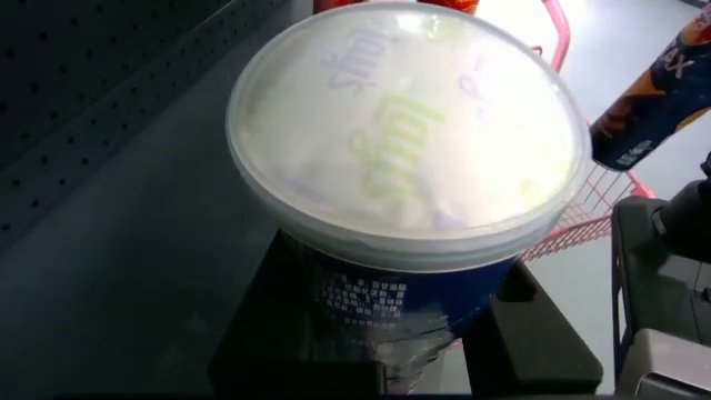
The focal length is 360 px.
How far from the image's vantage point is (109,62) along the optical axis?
12.15 inches

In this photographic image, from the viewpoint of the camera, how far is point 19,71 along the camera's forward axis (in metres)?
0.246

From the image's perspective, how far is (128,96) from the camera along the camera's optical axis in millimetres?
336

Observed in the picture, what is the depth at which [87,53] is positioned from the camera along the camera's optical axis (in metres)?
0.290

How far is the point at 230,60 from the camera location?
0.460 metres

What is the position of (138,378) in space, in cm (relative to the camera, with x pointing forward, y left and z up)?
(22.7, 13.9, -10.9)

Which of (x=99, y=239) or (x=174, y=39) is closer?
(x=99, y=239)

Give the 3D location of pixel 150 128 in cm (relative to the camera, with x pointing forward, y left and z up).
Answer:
(36.9, 21.3, 8.1)

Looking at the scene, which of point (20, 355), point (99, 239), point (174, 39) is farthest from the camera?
point (174, 39)

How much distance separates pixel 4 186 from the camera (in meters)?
0.257

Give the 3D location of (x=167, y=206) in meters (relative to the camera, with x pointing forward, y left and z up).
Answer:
(0.310, 0.164, 0.001)

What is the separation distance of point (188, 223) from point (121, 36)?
17.8cm

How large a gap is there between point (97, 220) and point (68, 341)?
100 millimetres

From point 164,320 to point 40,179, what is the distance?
154 mm

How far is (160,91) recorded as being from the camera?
14.65 inches

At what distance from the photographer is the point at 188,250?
0.285 meters

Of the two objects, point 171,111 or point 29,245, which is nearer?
point 29,245

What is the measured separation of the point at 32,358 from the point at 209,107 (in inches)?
10.67

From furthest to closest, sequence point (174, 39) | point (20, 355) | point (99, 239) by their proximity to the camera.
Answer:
1. point (174, 39)
2. point (99, 239)
3. point (20, 355)

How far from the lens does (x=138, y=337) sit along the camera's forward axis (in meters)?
0.242

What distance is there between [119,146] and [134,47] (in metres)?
0.092

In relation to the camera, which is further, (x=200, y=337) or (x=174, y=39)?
(x=174, y=39)

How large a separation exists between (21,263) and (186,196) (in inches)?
4.84
